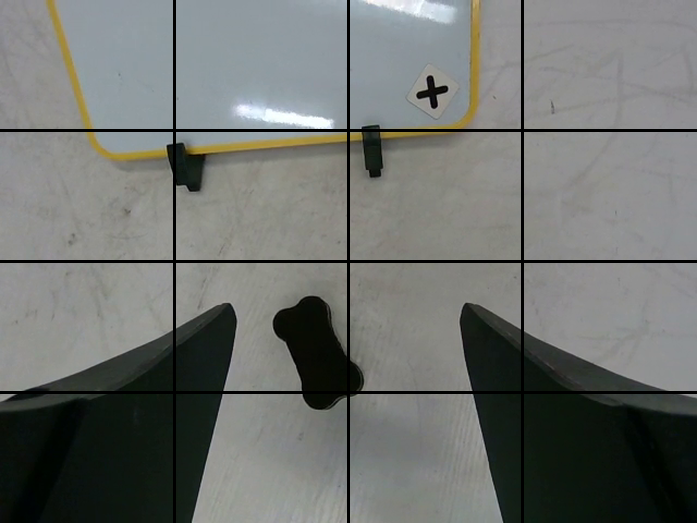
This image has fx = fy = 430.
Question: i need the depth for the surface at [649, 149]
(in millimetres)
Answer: 319 mm.

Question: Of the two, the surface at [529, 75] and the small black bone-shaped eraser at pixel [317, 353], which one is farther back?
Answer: The surface at [529, 75].

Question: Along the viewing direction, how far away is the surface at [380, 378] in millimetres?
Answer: 286 mm.

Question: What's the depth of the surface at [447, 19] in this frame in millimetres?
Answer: 281 mm.

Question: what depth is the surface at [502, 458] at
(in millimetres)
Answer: 112 mm.

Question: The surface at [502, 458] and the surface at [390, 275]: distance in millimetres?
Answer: 201 mm.

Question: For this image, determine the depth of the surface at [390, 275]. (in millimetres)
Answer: 307 mm.

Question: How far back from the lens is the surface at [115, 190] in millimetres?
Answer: 354 mm.

